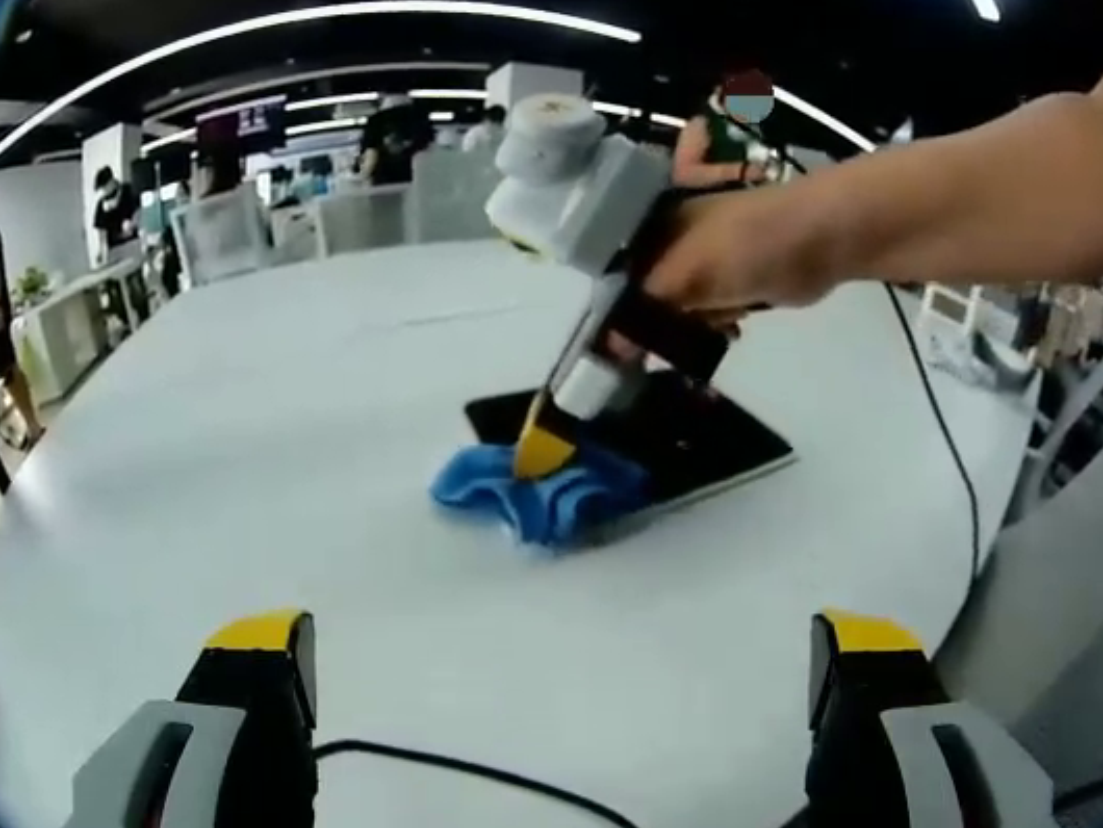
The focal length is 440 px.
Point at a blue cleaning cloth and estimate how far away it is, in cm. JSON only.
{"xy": [598, 487], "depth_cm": 23.9}
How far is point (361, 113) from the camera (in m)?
4.134
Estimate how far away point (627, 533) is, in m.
0.249
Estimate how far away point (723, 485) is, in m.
0.285
